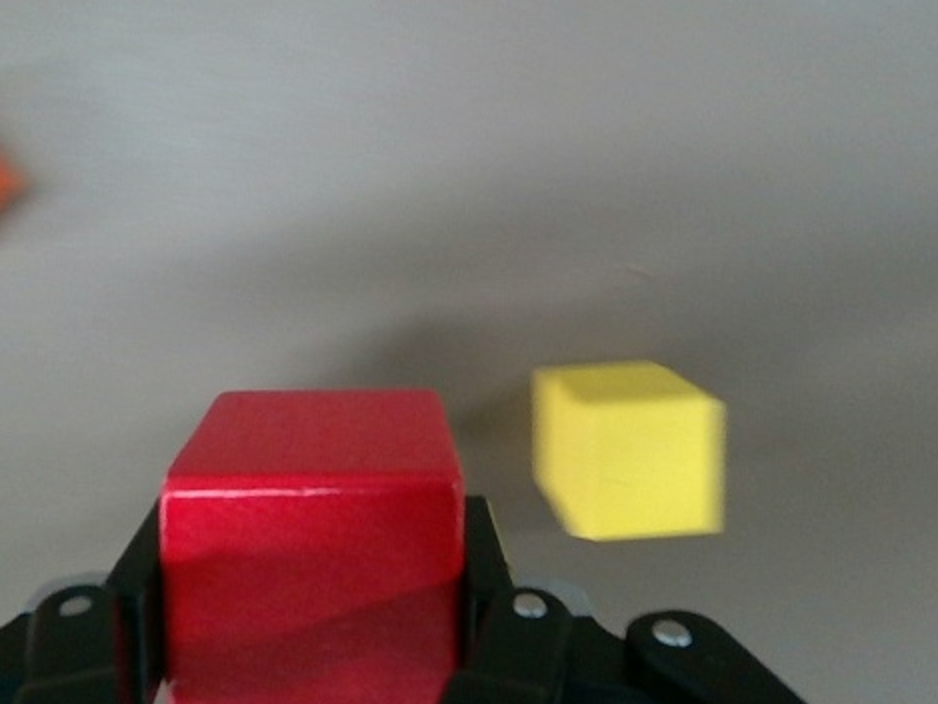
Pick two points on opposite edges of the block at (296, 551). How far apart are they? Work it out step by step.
Actual size ≈ 4.9 cm
Endpoints: (163, 551), (463, 551)
Size in the image = 463 - 163 = 300 px
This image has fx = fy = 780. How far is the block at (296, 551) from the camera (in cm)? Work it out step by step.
Distance from the camera = focal length * actual size / size in the image = 780 * 4.9 / 300 = 12.7 cm
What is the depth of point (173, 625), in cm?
12.7
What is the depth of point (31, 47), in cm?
28.4
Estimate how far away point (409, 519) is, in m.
0.12
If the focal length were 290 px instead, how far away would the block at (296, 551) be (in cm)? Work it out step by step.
Distance from the camera = focal length * actual size / size in the image = 290 * 4.9 / 300 = 4.7 cm
